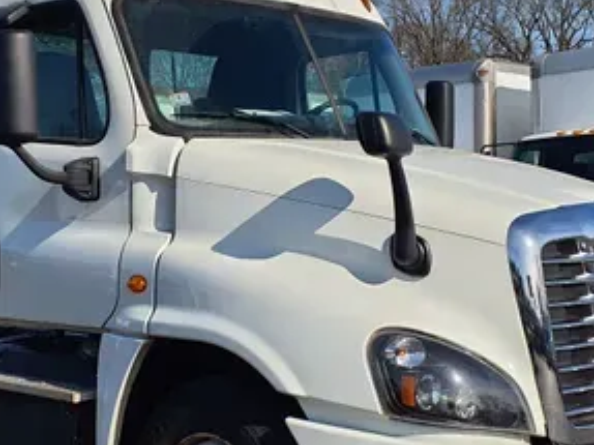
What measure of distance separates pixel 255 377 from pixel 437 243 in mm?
825

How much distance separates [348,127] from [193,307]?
44.5 inches

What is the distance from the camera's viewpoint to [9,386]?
494cm

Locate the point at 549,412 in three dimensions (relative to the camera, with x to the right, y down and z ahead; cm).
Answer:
(81, 61, 380)

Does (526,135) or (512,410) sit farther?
(526,135)

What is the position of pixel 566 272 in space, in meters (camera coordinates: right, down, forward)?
(0.89, 0.16, 3.90)

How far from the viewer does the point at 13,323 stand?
206 inches

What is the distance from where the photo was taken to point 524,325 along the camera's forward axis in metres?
3.79

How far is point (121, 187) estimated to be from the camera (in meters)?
4.68

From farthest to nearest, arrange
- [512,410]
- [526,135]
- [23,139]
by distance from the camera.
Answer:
1. [526,135]
2. [23,139]
3. [512,410]

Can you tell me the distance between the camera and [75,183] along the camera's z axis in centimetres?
474

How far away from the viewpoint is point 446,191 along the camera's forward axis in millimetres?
4083

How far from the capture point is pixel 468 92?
47.6 feet

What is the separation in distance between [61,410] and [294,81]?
1.68m

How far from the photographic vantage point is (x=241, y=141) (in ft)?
15.0

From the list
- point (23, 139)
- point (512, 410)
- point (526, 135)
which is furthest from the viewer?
point (526, 135)

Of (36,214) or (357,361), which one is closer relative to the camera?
(357,361)

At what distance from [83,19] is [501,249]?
6.80ft

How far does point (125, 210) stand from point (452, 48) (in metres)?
43.2

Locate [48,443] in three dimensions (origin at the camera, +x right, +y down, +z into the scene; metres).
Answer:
(-1.01, 0.90, 4.75)

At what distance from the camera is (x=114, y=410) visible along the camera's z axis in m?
4.45

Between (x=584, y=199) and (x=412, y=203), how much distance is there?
621 millimetres
